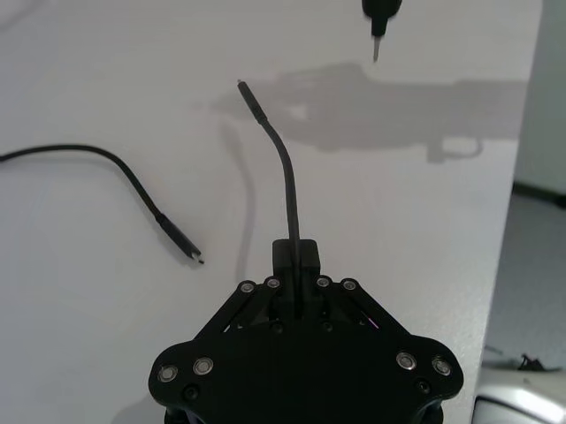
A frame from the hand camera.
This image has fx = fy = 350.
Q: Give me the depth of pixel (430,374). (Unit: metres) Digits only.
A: 0.100
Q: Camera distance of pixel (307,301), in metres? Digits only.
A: 0.148
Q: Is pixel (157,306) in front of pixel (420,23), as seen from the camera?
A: Yes.
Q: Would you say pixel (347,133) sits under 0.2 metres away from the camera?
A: No.
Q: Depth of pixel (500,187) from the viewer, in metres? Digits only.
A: 0.210
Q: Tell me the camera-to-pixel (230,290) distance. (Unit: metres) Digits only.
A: 0.192
